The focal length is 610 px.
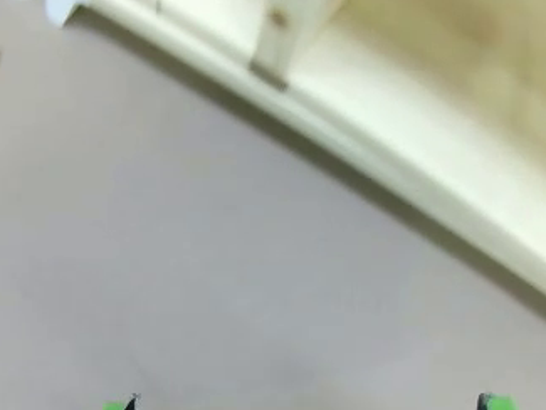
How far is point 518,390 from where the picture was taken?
31.5cm

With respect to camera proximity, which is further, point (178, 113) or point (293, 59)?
point (178, 113)

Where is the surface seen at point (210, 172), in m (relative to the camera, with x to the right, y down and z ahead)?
(-0.033, -0.018, 0.325)

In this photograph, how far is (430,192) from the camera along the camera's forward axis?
0.279 m

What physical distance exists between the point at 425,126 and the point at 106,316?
0.593 ft

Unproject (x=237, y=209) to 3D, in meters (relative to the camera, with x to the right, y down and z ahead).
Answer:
(-0.019, 0.002, 0.321)

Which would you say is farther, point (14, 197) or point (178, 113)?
point (178, 113)

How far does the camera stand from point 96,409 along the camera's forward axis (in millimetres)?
283

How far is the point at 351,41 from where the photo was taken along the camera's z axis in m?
0.278

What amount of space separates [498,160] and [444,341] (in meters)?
0.105

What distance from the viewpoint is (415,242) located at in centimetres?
33.0

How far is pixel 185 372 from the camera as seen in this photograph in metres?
0.294

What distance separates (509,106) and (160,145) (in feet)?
0.599

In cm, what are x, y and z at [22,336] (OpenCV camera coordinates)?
(-12.8, 6.5, 28.7)

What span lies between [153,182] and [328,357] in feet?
0.424

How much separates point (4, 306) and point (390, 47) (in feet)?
0.759

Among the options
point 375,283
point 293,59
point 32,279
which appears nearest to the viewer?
point 293,59

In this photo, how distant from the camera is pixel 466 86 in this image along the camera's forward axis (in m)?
0.281

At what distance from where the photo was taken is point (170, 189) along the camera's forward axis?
0.319 metres

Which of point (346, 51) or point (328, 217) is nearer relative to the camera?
point (346, 51)

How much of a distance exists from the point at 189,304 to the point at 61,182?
0.095m

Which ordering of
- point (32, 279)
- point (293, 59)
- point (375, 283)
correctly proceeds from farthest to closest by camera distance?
1. point (375, 283)
2. point (32, 279)
3. point (293, 59)

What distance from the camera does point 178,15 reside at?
276mm
